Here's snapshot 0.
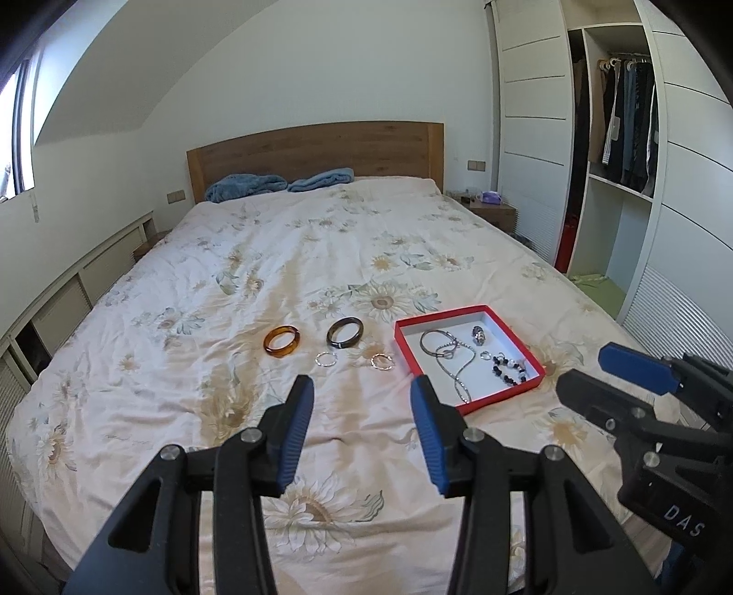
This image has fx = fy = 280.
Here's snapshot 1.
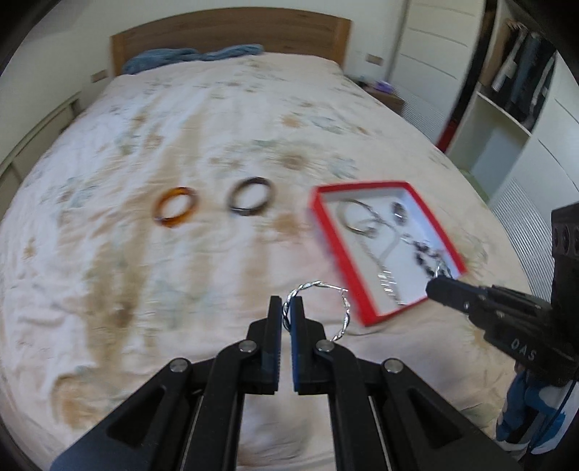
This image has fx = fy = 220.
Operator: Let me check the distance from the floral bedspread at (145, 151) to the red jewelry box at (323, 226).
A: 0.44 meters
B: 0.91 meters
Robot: A
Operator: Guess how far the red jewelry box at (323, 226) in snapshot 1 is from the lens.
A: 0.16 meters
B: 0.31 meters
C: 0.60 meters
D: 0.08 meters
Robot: B
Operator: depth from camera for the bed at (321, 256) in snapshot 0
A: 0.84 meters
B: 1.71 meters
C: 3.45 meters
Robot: A
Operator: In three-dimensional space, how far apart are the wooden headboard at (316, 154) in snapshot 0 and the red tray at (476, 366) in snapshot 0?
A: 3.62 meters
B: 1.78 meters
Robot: B
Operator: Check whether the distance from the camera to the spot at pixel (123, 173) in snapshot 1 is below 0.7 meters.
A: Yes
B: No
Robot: A
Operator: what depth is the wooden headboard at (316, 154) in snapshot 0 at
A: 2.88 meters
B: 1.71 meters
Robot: B
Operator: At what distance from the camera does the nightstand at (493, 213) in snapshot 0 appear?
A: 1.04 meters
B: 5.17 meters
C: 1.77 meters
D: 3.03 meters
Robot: C
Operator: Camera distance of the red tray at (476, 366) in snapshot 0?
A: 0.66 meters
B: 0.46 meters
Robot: B
